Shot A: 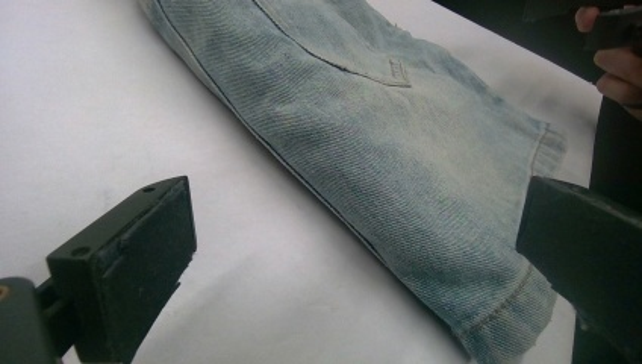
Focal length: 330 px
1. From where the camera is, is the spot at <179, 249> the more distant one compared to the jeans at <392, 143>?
Nope.
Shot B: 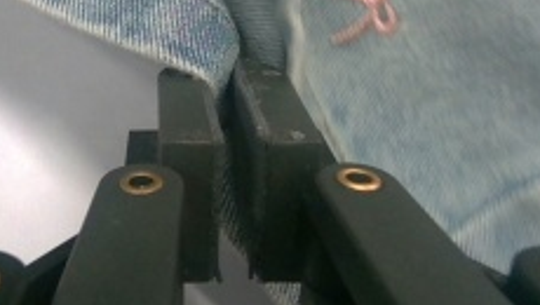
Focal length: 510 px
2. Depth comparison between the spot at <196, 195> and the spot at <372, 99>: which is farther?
The spot at <372, 99> is the farther one.
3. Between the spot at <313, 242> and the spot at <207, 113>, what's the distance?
Roughly 2.7 centimetres in a straight line.
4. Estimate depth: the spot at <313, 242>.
It's roughly 8.1 centimetres from the lens.
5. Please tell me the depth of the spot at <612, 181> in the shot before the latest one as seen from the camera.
Roughly 27.1 centimetres from the viewpoint.
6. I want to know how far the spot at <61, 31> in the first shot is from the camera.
Roughly 19.2 centimetres.
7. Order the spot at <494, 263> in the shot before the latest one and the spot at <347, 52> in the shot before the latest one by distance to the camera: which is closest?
Looks like the spot at <494, 263> in the shot before the latest one.
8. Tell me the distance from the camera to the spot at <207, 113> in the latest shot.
8.6 centimetres.
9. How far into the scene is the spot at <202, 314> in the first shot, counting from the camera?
Estimated at 11.0 centimetres.
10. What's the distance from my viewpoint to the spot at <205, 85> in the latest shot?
That's 9.6 centimetres.
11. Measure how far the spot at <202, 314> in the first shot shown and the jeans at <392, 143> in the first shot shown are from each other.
approx 10.2 centimetres
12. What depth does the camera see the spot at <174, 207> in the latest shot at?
The spot at <174, 207> in the latest shot sits about 6.7 centimetres away.
